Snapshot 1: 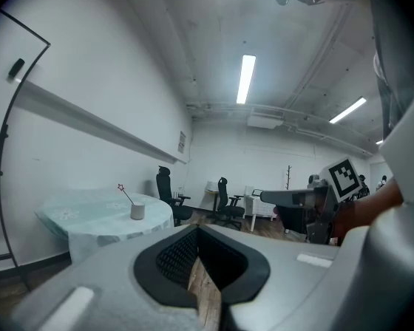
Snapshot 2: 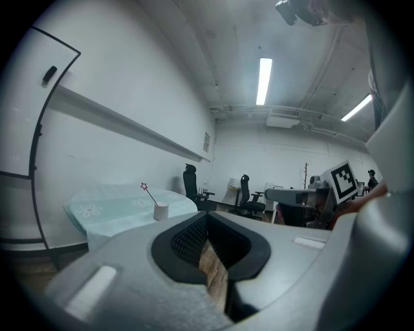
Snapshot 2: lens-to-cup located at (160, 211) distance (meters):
0.5
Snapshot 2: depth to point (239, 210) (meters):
2.8
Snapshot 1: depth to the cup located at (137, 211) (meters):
0.6
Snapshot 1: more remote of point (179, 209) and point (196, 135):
point (196, 135)
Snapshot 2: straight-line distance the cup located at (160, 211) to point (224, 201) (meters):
3.0
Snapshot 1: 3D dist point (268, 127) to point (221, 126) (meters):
1.6
